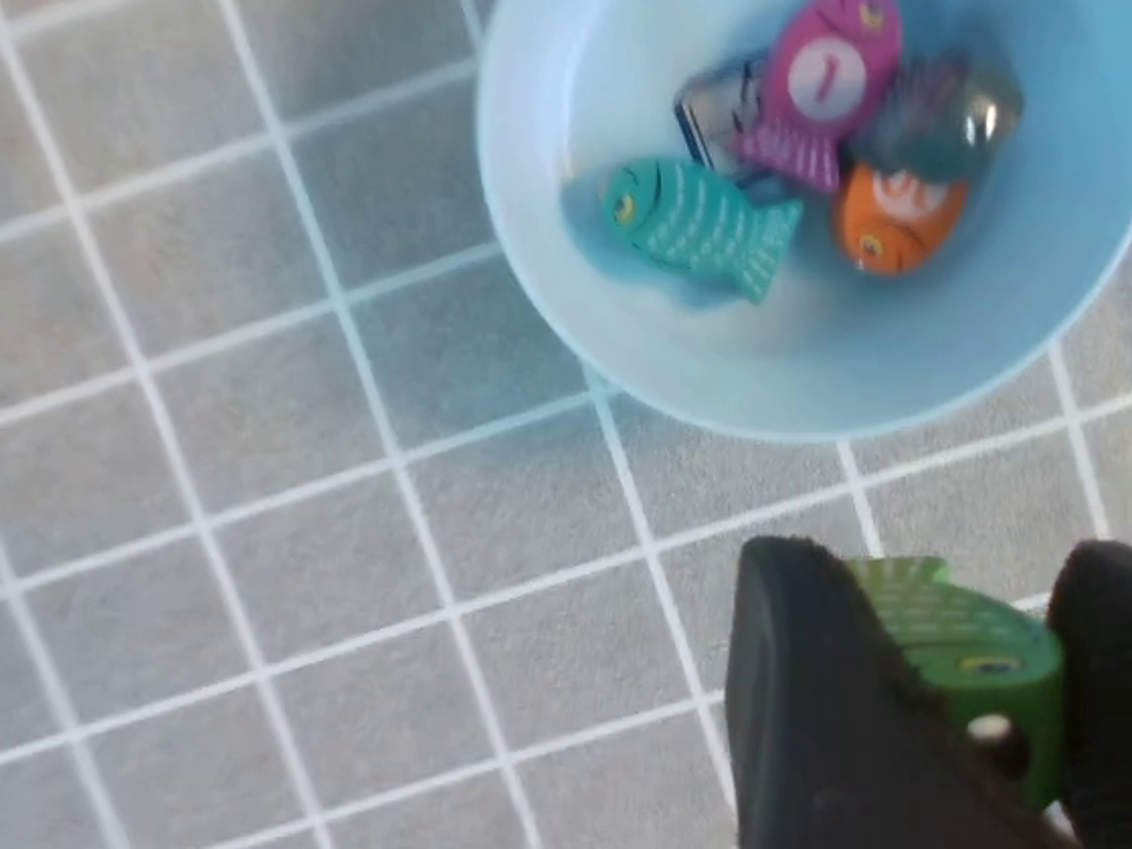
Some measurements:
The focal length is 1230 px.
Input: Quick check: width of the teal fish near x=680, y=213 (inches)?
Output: Just about 0.8in.
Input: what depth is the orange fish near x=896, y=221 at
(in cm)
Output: Approximately 24.4cm.
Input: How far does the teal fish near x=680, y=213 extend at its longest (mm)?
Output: 37mm or so.
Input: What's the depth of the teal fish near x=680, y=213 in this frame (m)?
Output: I'd estimate 0.243m.
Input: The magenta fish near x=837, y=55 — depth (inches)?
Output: 9.4in from the camera.
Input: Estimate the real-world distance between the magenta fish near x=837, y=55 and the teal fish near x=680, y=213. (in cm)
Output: It's about 4.2cm.
